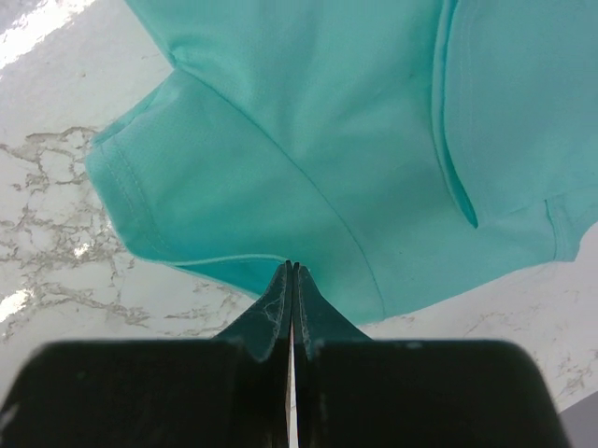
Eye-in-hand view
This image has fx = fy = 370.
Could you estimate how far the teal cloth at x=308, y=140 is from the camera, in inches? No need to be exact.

Estimated at 7 in.

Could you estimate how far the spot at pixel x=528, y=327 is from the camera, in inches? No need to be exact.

Estimated at 10 in.

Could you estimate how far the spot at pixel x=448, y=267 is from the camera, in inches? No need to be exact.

Estimated at 9 in.

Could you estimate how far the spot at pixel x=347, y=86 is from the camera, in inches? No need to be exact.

Estimated at 7 in.

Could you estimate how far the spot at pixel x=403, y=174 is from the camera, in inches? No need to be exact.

Estimated at 8 in.

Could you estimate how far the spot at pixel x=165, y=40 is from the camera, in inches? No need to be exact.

Estimated at 6 in.

